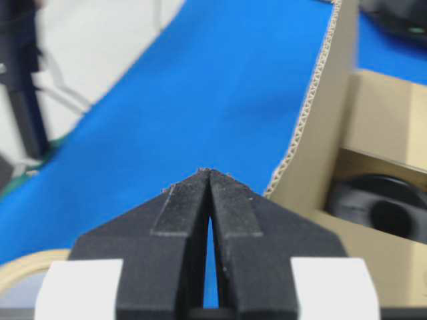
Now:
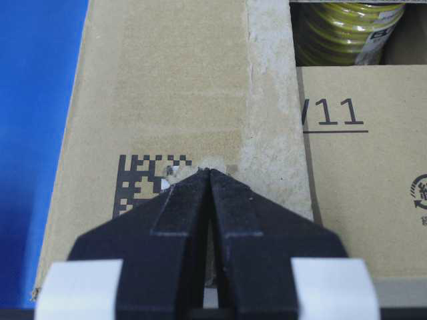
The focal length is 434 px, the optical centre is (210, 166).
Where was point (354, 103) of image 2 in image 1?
out of view
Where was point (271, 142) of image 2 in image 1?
out of view
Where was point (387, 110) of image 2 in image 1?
out of view
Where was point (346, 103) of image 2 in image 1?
out of view
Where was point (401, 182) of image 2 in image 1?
out of view
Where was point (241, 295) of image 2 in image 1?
on the gripper
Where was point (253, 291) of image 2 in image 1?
on the gripper
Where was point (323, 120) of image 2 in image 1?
out of view
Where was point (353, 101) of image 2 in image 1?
out of view
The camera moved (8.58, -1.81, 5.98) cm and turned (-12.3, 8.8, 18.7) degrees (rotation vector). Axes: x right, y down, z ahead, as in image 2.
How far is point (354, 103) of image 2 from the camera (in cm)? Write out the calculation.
In image 1: out of view, so can't triangulate
Estimated depth ≈ 18.8 cm
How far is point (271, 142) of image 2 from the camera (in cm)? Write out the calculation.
In image 1: out of view, so can't triangulate
Estimated depth ≈ 17.7 cm
